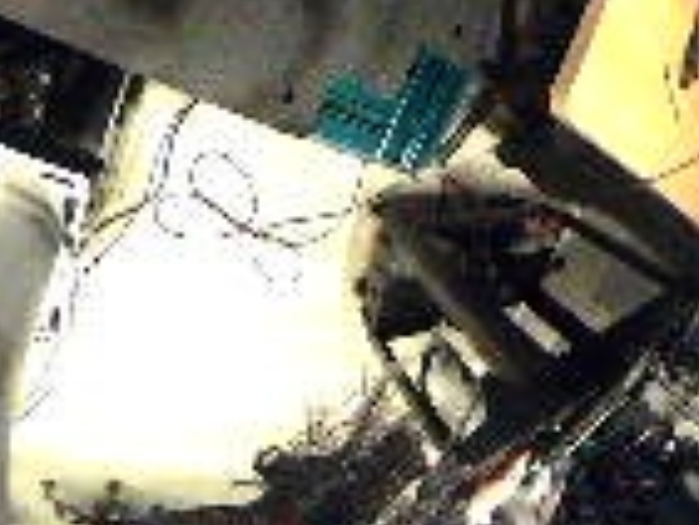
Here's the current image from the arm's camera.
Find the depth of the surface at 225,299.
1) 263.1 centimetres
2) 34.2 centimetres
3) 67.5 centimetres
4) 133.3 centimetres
4
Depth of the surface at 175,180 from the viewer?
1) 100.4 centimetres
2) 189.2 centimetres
1
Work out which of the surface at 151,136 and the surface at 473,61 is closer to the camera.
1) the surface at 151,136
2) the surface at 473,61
2
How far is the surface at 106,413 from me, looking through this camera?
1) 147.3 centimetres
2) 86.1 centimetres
1
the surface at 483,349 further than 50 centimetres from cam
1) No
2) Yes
2
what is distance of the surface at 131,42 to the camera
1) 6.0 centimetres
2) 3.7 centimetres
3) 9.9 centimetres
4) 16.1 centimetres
4
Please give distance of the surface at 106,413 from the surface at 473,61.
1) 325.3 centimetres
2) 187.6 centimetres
2
